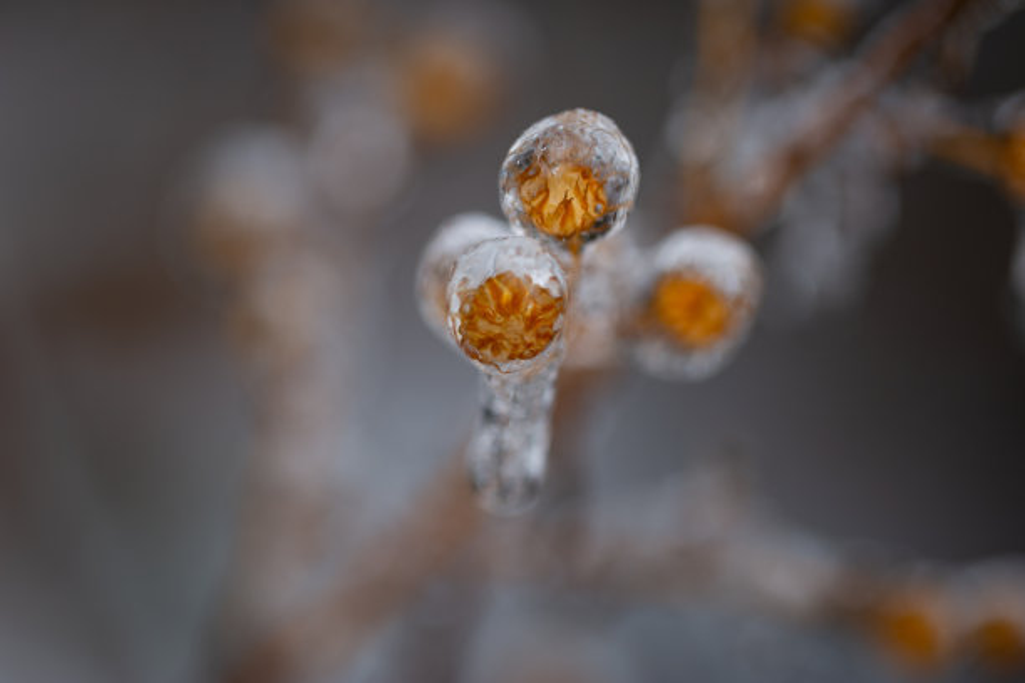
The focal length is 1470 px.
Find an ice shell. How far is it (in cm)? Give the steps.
Location: (715, 302)
Edges: (665, 377), (727, 233)
Apparent size = sqrt((727 - 665)^2 + (377 - 233)^2) = 157 px
True size: about 1.0 cm
Depth = focal length * true size / apparent size = 1470 * 1.0 / 157 = 9.4 cm
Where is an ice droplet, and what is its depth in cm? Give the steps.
Location: (508, 360)
Edges: (508, 236), (511, 511)
Apparent size = sqrt((511 - 508)^2 + (511 - 236)^2) = 275 px
True size: about 1.5 cm
Depth = focal length * true size / apparent size = 1470 * 1.5 / 275 = 8.0 cm
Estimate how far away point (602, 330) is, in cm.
9.9
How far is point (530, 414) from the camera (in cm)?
8.7
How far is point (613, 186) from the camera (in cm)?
8.3
